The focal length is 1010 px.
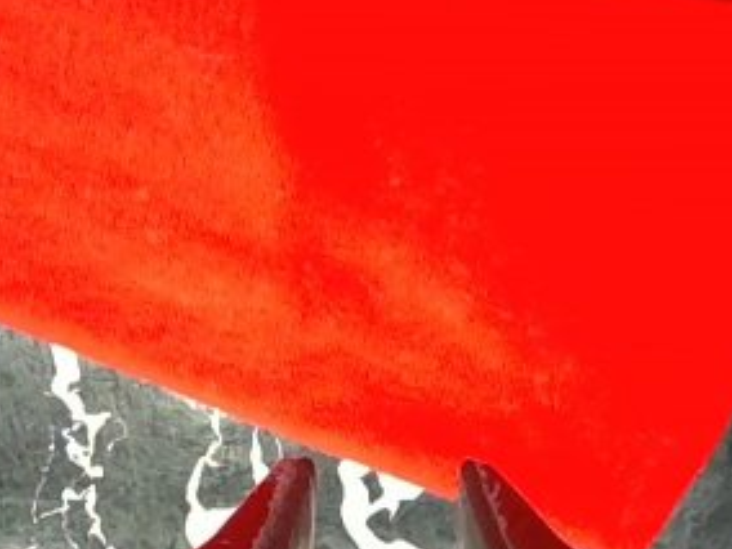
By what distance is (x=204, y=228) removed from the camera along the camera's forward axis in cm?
21.0

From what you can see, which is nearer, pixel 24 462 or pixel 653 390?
pixel 653 390

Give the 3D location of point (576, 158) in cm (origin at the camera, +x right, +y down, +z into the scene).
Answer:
(3.9, -2.1, 19.0)

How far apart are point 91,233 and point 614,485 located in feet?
0.405

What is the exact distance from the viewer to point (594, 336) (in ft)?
0.665

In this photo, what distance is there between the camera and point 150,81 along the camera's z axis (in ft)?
0.653

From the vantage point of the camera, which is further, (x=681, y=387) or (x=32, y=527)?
(x=32, y=527)

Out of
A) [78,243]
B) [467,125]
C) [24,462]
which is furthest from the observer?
[24,462]

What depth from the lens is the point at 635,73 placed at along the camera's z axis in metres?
0.183

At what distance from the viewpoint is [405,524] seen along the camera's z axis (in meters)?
0.231

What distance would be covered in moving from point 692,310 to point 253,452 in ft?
0.335

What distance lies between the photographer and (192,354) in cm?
22.0

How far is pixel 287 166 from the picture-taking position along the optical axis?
0.201m

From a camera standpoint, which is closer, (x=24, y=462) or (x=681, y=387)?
(x=681, y=387)

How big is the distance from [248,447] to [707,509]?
0.340 ft

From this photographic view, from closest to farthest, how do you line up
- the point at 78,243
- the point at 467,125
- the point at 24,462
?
the point at 467,125 → the point at 78,243 → the point at 24,462

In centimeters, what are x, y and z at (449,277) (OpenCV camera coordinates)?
(1.7, 0.1, 20.4)

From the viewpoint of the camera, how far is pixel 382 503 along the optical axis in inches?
9.07

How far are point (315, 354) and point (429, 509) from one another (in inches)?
1.83

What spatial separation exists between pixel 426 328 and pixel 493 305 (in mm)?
15

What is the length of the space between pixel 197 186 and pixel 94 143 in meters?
0.022

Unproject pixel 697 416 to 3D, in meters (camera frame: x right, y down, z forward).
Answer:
(0.068, 0.029, 0.204)

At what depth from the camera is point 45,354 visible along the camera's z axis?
0.232 metres
